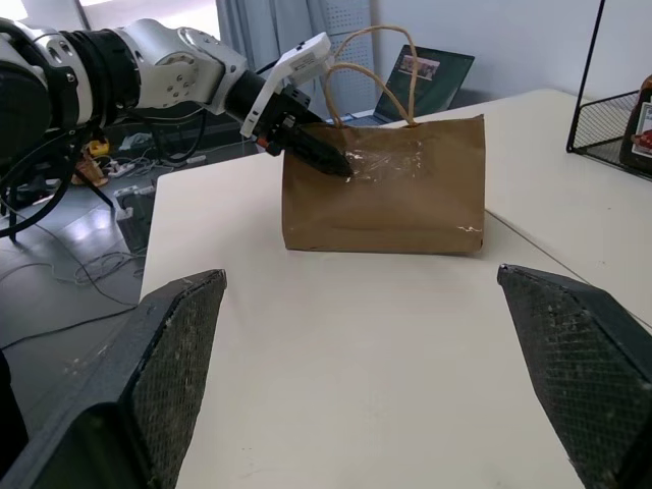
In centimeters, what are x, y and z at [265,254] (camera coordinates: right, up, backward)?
(-5.9, -1.0, -42.8)

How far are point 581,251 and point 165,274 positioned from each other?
16.08 inches

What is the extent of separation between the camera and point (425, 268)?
381 mm

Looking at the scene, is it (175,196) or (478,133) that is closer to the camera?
(478,133)

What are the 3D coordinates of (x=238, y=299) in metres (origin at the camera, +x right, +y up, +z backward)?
(-0.076, -0.050, -0.372)

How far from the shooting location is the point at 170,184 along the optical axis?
626 mm

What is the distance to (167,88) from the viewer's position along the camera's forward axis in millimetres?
345

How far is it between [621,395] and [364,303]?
11.43 inches

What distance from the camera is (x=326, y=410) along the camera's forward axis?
268mm

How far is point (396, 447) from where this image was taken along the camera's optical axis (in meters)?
0.241

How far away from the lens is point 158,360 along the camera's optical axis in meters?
0.065

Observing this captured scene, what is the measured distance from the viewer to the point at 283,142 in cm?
38.4

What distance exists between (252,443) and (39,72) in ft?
0.931

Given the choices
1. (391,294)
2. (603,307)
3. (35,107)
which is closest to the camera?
(603,307)

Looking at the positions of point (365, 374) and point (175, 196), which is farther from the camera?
point (175, 196)

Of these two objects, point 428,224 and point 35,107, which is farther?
point 428,224

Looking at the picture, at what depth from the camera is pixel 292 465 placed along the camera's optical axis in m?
0.240

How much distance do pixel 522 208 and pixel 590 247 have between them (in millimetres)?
87

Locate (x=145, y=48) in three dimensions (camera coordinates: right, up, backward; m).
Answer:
(-0.141, 0.158, -0.320)

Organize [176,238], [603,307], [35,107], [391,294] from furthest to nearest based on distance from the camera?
[176,238] → [391,294] → [35,107] → [603,307]

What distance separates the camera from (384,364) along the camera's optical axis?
29.3 centimetres

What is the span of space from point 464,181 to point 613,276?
149 mm

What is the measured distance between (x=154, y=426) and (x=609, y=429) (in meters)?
0.073
